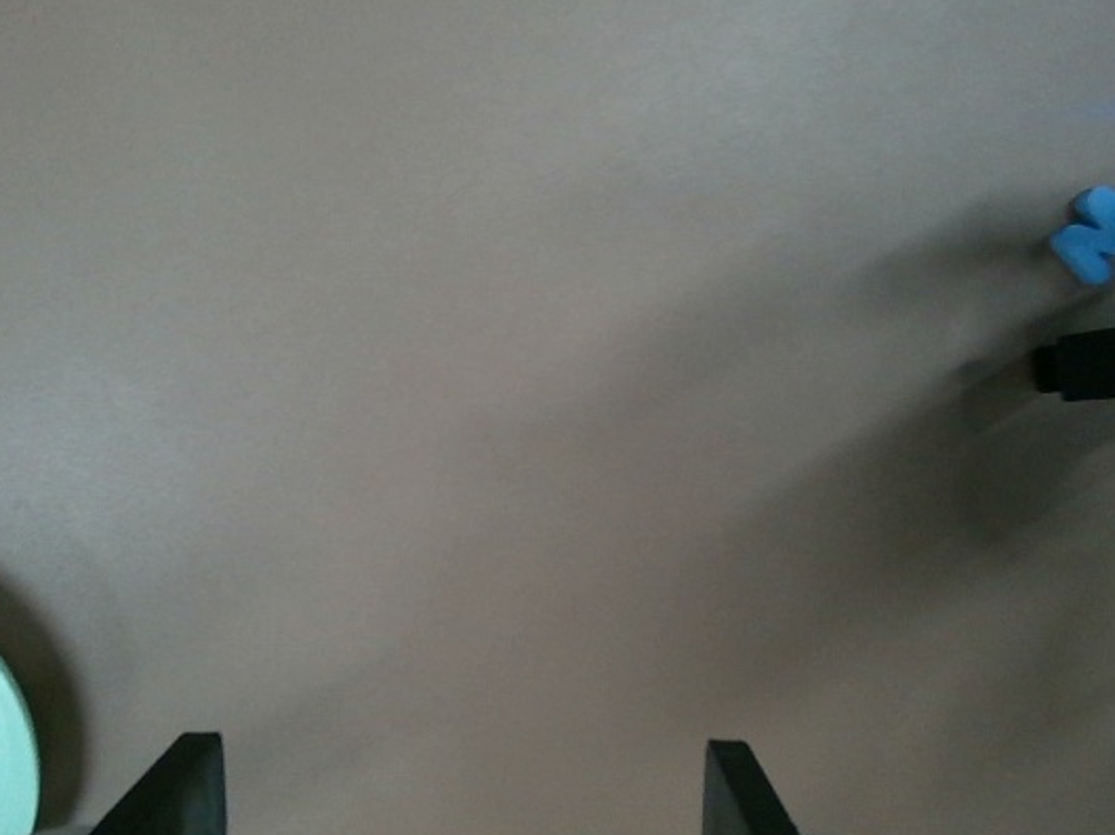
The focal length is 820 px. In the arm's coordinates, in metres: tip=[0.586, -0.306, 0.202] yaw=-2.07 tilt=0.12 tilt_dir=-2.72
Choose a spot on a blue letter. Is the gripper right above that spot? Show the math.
Blue letter: pixel (1103, 234)
Spot straight below the gripper: (450, 537)
Offset right in the image ~ 0.299 m
Offset up in the image ~ 0.130 m
Image right, in the arm's axes = (cos(yaw), sin(yaw)) = (cos(-2.07), sin(-2.07)) = (-0.479, -0.878)
Image up, in the arm's axes = (-sin(yaw), cos(yaw)) = (0.878, -0.479)
Move = offset right * image right + offset up * image up = 0.299 * (-0.479, -0.878) + 0.130 * (0.878, -0.479) = (-0.029, -0.325) m
Target = tip + move = (0.586, -0.306) + (-0.029, -0.325) = (0.557, -0.631) m
Length of the move = sqrt((-0.029)**2 + (-0.325)**2) = 0.326 m
Lined up (within 0.02 m)? 0.326 >= 0.02, so no
